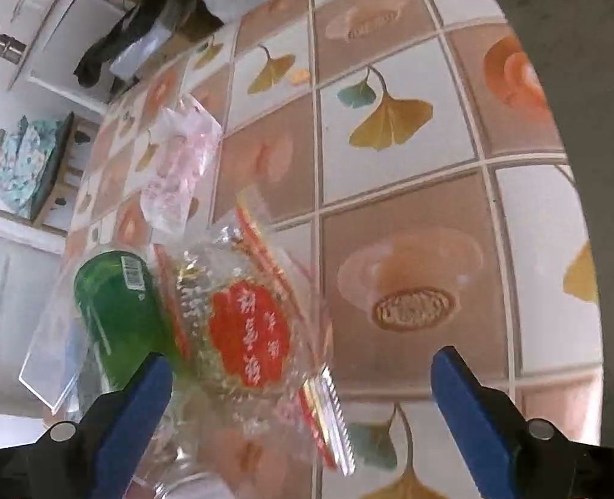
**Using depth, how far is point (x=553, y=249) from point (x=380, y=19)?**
Just about 19 centimetres.

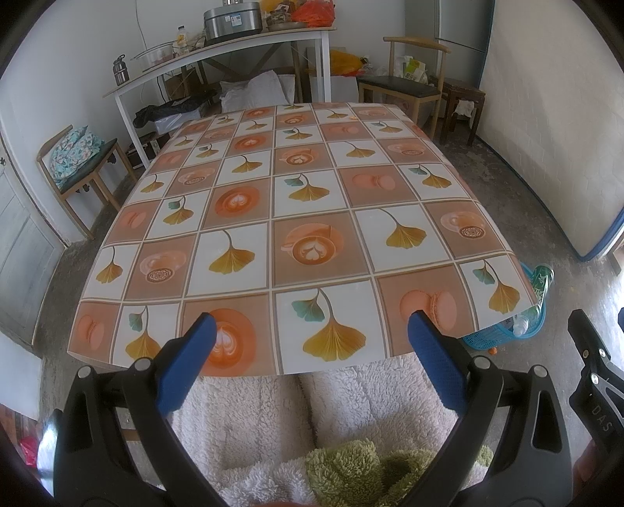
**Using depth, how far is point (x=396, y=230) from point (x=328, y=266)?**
Just about 9 centimetres.

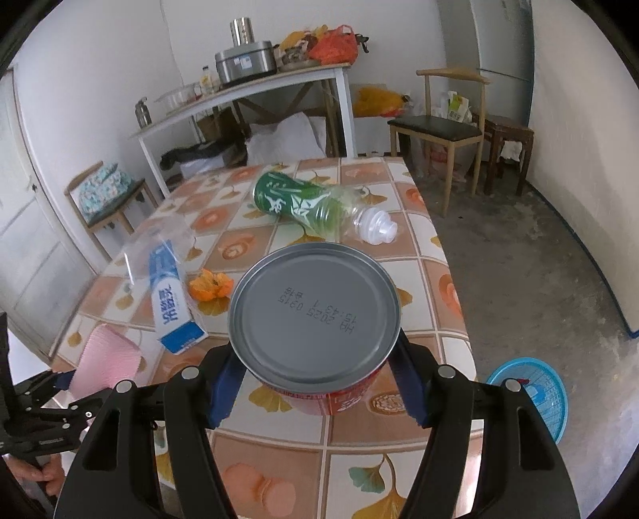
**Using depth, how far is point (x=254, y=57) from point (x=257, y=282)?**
Just about 112 centimetres.

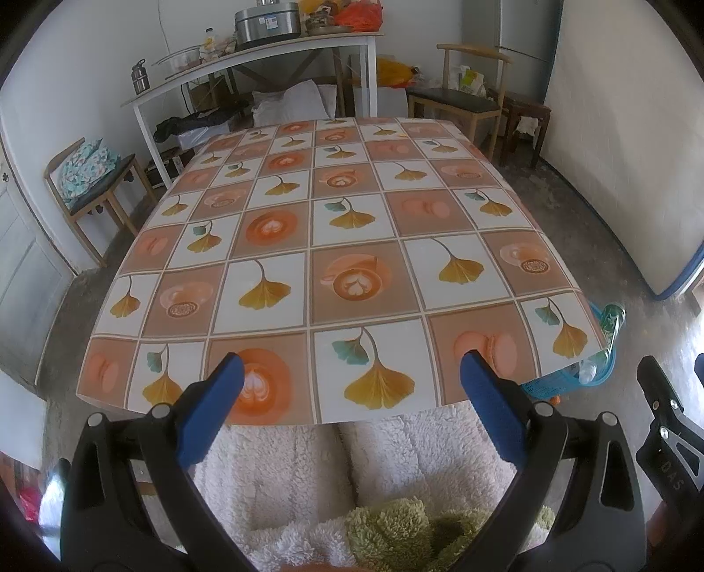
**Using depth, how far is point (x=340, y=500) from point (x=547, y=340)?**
Just about 24 centimetres.

